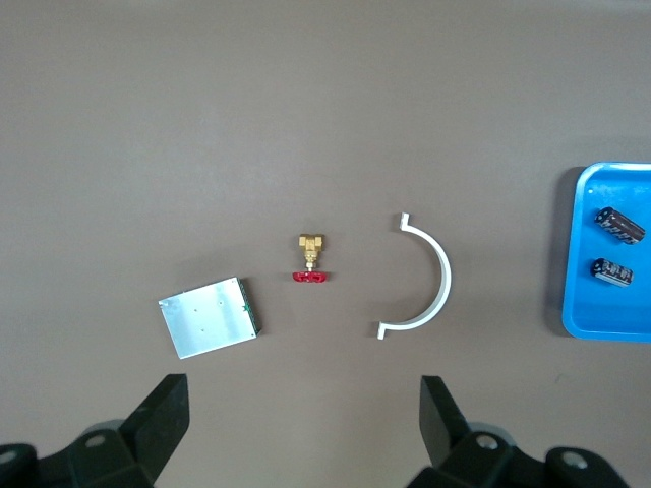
A string stretched from pixel [361, 311] to pixel [198, 284] would measure 26.6 cm.
The depth at pixel [161, 94] is 60.6 cm.
Between pixel [161, 94] and pixel [149, 197], the distance is 16.2 cm.
By my estimate, pixel [314, 229] is 61.9 cm from the camera.
The photo places pixel [174, 147] at a depth of 61.4 cm.
The segment joining pixel [452, 191] and pixel [314, 229] has a length of 21.9 cm.
Pixel [198, 284] has a depth from the camera of 63.8 cm.
The distance between the camera and pixel [149, 197] comes out to 62.5 cm.
